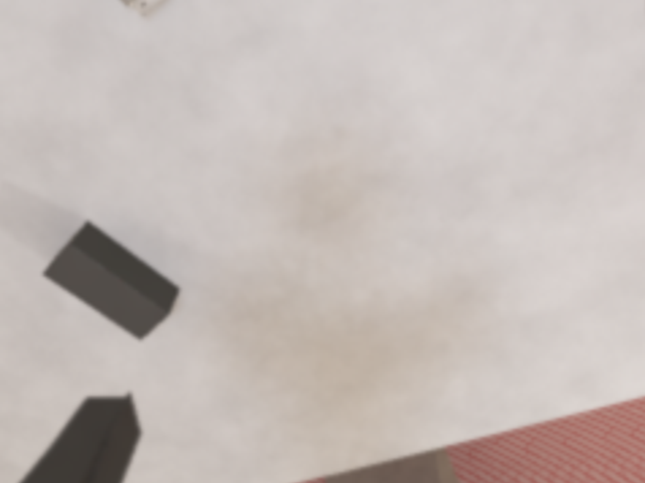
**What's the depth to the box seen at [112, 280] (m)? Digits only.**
0.436

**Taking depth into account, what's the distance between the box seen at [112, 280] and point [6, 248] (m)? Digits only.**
0.097

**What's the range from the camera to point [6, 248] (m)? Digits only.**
0.468

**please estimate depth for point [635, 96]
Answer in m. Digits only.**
0.390

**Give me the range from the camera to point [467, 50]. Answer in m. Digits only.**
0.380

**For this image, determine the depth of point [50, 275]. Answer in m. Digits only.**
0.435

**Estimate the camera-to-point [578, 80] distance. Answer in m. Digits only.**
0.386

